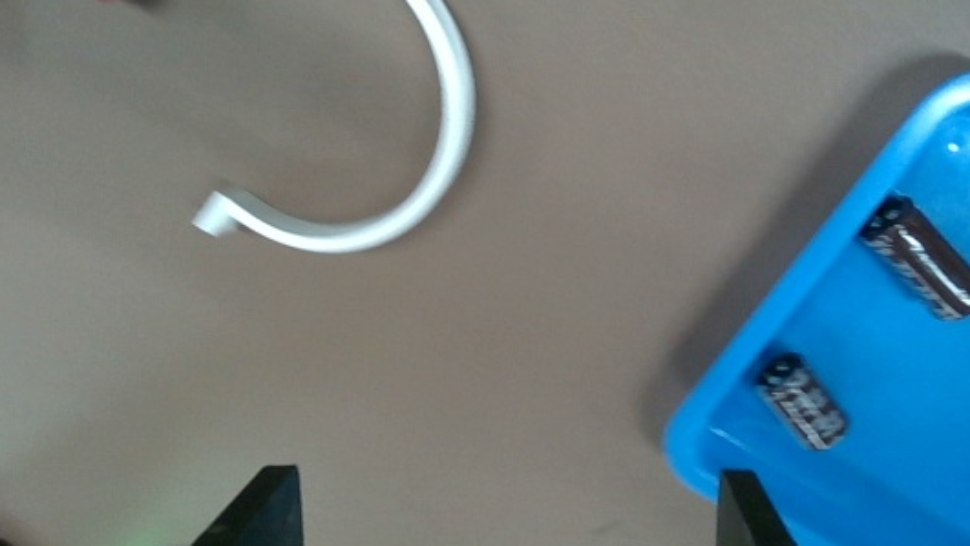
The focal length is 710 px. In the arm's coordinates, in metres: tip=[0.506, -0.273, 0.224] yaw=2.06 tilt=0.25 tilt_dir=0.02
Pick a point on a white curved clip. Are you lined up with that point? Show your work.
White curved clip: at (229, 209)
Spot straight below the gripper: (582, 224)
Error right in the picture: about -0.187 m
Error up in the picture: about 0.013 m
Picture right, in the arm's axes = (cos(yaw), sin(yaw)) = (cos(2.06), sin(2.06)) = (-0.470, 0.883)
Picture up, in the arm's axes = (-sin(yaw), cos(yaw)) = (-0.883, -0.470)
Move = error right * picture right + error up * picture up = -0.187 * (-0.470, 0.883) + 0.013 * (-0.883, -0.470) = (0.076, -0.171) m
Goal = tip + move = (0.506, -0.273) + (0.076, -0.171) = (0.582, -0.444) m
Distance to move = sqrt(0.076^2 + (-0.171)^2) = 0.187 m
Lined up (within 0.02 m)? 0.187 >= 0.02, so no
